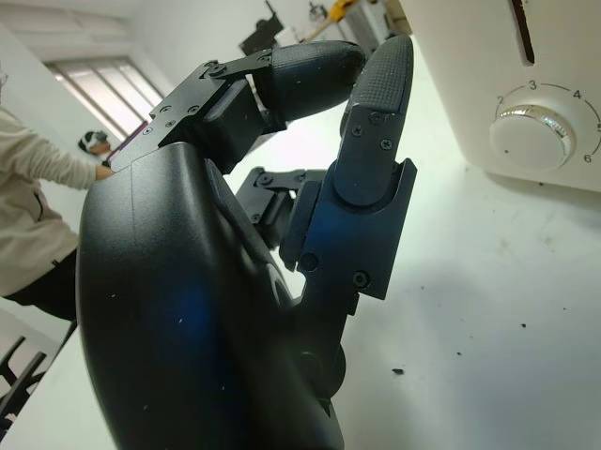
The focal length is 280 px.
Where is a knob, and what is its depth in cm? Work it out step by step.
Location: (531, 136)
Endpoints: (517, 166), (546, 108)
Span in pixels = √((546 − 517)² + (166 − 108)²) = 65 px
Actual span ≈ 2.6 cm
Distance from the camera = focal length × actual span ÷ span in pixels = 280 × 2.6 ÷ 65 = 11.2 cm
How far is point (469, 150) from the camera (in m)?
0.156
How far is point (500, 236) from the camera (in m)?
0.143
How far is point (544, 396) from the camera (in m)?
0.095
